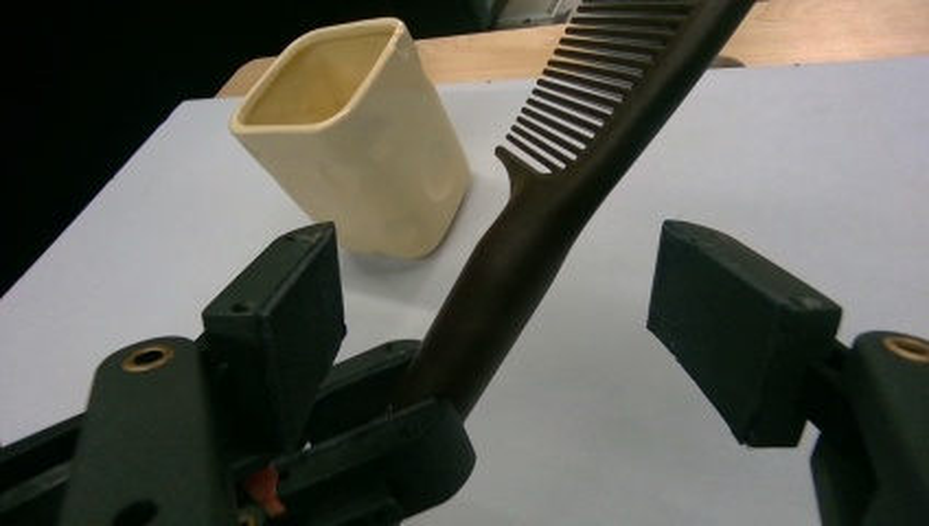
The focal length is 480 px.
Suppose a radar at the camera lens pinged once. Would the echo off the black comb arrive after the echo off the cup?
no
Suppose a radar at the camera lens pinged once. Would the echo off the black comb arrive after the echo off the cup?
no
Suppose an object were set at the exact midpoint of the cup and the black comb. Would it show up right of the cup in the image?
yes
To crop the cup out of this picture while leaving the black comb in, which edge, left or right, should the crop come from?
left
